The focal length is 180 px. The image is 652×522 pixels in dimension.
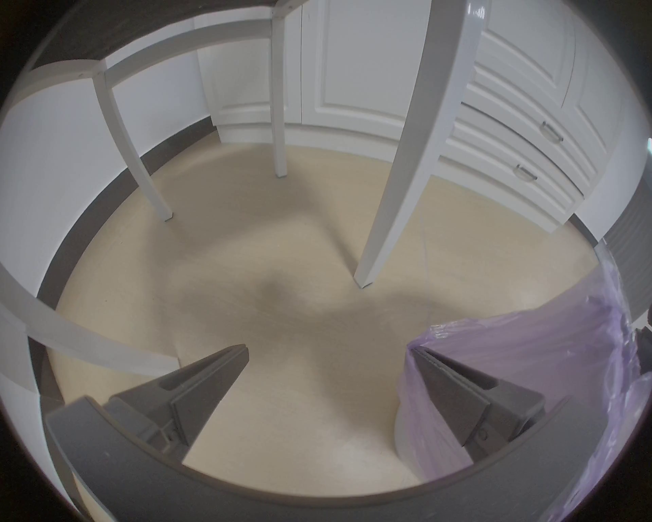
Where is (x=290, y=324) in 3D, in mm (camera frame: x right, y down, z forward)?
(-50, 90, 241)

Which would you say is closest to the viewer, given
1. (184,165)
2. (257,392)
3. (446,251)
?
(257,392)

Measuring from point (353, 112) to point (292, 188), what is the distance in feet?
1.040

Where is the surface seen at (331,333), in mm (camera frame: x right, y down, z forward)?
(8, 101, 237)

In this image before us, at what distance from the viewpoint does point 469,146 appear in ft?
1.282

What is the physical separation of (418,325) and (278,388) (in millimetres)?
223

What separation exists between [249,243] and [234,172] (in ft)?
1.021

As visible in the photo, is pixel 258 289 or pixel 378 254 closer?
pixel 378 254

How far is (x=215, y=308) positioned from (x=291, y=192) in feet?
1.018

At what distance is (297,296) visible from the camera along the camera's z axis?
0.867 feet

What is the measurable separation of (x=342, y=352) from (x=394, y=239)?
0.533 feet

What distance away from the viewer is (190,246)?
30.7 cm

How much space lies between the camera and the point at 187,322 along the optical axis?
22.7 centimetres

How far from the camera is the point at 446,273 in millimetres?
305

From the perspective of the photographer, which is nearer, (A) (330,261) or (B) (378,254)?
(B) (378,254)

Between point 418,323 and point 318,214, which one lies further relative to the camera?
point 318,214

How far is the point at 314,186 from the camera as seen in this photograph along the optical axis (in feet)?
1.410

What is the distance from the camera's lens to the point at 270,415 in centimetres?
17.3

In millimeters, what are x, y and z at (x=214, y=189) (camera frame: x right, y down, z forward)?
(-308, -202, 416)

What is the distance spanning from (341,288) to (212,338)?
21.3cm

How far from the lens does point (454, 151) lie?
0.426m

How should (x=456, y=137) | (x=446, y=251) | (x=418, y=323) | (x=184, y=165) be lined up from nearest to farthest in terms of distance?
(x=418, y=323) → (x=446, y=251) → (x=456, y=137) → (x=184, y=165)

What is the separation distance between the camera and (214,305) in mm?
246
